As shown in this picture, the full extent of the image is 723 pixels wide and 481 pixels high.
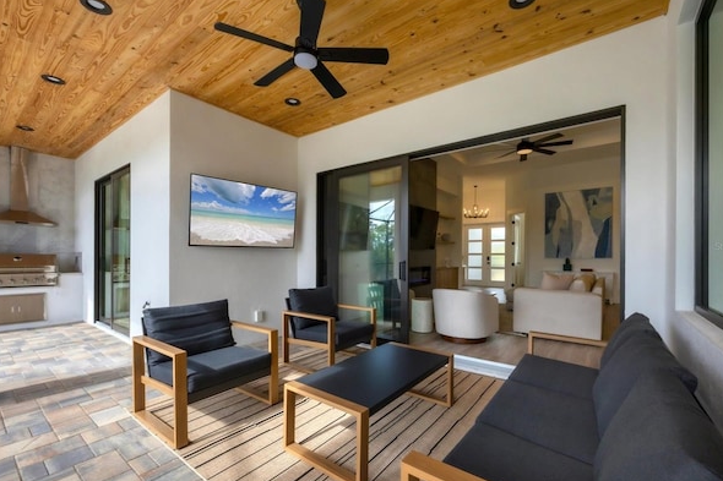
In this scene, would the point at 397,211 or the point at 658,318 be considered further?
the point at 397,211

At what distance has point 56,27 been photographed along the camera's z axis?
8.44ft

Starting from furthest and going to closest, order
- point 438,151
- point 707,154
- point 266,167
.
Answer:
point 266,167 > point 438,151 > point 707,154

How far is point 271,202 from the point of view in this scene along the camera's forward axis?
4337 millimetres

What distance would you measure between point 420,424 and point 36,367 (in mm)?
3831

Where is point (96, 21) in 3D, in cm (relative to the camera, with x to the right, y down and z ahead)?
(-196, -162, 251)

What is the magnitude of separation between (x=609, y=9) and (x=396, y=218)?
2.52 metres

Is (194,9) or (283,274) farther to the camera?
(283,274)

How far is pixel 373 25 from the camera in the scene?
2.53m

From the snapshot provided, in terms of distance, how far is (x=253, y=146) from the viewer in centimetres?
435

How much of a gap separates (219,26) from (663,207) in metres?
3.22

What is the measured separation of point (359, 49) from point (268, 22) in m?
0.79

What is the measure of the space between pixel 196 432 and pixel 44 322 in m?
4.93

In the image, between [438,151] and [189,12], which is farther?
[438,151]

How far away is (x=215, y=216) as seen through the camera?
149 inches

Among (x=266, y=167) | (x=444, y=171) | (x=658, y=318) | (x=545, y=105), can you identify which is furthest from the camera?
(x=444, y=171)

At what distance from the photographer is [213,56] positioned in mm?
2954

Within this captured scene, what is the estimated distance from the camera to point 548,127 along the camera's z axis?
2.90 meters

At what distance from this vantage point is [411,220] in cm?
424

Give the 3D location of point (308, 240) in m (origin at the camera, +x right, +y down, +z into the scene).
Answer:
(-0.75, 0.01, 4.73)

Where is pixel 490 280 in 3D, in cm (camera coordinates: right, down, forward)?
(381, 120, 966)

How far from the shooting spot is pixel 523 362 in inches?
89.9

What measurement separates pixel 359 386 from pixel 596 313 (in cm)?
349
